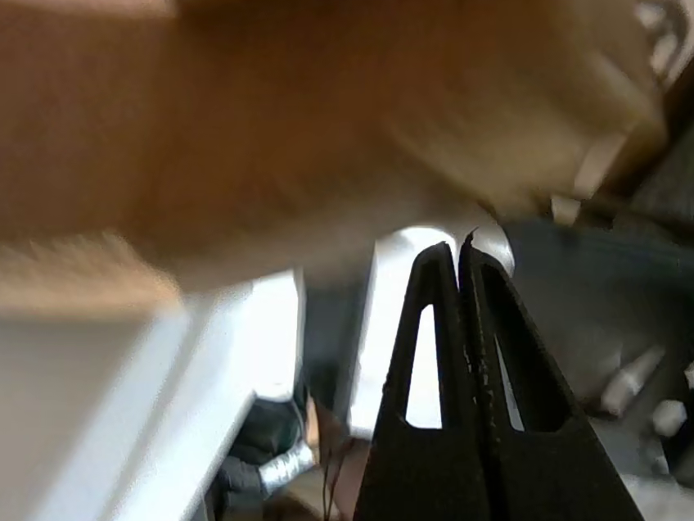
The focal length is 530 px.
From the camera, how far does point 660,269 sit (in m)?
0.216

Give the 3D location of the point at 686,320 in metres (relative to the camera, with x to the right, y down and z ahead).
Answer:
(0.154, 0.027, 0.226)

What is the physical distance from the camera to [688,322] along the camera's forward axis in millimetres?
226

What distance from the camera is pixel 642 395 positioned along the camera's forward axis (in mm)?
255

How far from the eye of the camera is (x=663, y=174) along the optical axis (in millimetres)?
594

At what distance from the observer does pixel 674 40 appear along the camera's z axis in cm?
60.1

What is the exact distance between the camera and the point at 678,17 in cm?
57.9

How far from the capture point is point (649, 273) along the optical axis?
218 millimetres

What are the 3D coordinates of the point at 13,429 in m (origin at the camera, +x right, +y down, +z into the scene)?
(-0.080, 0.041, 0.134)

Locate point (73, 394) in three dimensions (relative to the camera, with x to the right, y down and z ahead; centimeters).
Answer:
(-6.8, 3.4, 13.8)

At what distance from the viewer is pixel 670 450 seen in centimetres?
26.4

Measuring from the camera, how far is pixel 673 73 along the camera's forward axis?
2.070 ft
